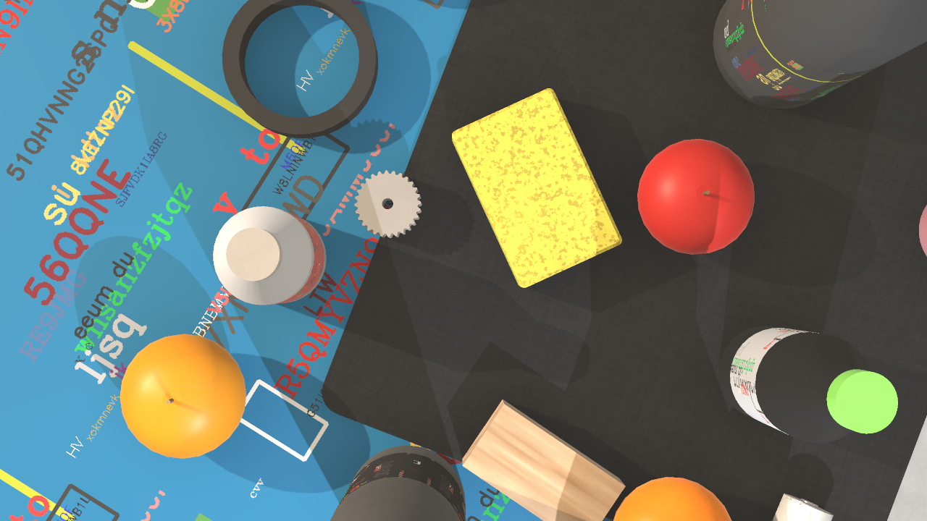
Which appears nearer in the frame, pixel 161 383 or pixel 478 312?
pixel 161 383

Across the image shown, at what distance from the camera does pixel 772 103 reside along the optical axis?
0.898 meters

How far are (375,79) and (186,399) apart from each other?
0.236 metres

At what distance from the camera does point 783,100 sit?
0.881m

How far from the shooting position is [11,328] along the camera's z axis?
91.8cm

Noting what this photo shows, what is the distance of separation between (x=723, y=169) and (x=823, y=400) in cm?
19.4

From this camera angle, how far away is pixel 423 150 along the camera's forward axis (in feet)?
3.009

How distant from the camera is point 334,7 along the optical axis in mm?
897

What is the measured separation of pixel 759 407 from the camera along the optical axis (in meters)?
0.801

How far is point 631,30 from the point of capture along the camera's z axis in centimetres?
91.8

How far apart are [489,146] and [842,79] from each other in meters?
0.219

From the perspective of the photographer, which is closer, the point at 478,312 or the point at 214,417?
the point at 214,417

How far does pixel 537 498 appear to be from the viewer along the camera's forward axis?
0.877 metres

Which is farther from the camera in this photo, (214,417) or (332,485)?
(332,485)

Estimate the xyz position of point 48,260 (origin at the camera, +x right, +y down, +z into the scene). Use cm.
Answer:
(-26.9, 0.0, 91.8)

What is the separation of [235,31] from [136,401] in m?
0.239

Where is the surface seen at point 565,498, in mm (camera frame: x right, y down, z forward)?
(63, 148, 877)
